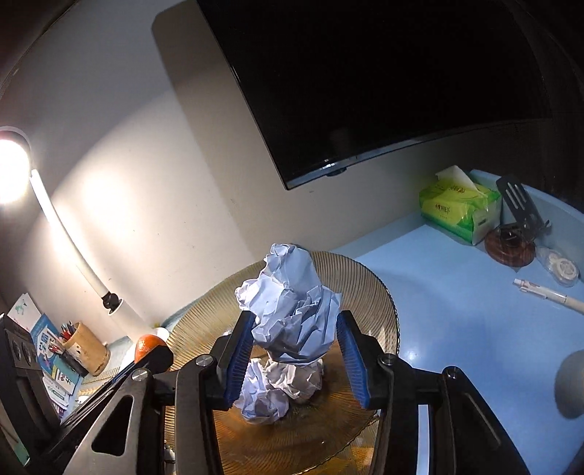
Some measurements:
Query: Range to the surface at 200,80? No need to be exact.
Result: 0.23 metres
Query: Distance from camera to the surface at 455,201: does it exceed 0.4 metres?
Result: No
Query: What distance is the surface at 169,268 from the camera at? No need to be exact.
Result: 0.37 metres
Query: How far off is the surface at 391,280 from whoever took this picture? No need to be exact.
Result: 0.29 metres
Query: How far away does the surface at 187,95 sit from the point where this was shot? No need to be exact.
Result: 0.24 metres
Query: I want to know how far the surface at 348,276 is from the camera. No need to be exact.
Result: 0.24 metres
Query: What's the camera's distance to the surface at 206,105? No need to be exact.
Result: 0.26 metres
